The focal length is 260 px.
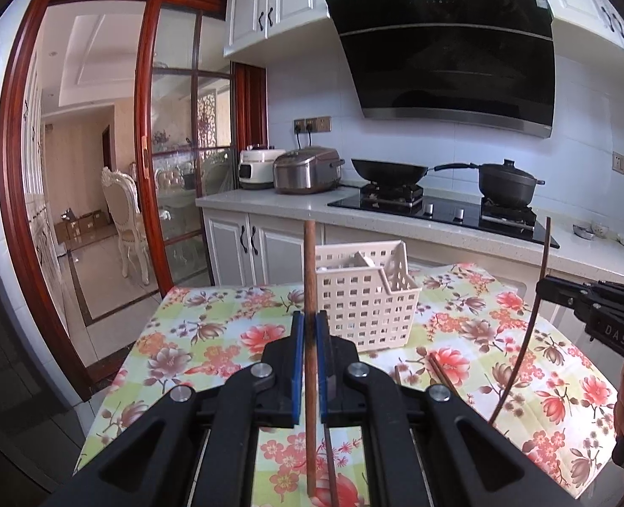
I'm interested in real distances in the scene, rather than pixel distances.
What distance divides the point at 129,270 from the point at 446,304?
2.882 metres

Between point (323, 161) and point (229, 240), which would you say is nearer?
point (323, 161)

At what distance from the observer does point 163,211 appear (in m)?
1.270

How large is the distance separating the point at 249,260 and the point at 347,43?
108.5cm

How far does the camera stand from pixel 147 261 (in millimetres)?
2091

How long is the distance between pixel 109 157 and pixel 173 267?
4.477 metres

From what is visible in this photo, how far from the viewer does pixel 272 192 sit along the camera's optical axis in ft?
4.180

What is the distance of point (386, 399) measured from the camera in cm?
6.5

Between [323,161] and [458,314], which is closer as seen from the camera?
[458,314]

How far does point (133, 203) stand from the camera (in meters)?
1.803

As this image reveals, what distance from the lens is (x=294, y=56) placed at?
1255mm

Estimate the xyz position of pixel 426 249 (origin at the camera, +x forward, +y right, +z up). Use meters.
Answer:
(0.699, 0.327, 0.012)

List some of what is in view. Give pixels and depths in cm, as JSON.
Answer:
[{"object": "brown chopstick", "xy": [310, 273], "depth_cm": 15.0}]

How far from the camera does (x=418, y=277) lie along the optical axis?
1.939 feet

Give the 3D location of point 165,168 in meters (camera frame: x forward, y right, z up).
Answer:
(1.222, -0.807, 0.470)

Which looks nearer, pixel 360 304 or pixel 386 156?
pixel 360 304

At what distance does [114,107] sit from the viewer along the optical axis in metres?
3.167

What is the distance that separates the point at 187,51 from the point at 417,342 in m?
1.776
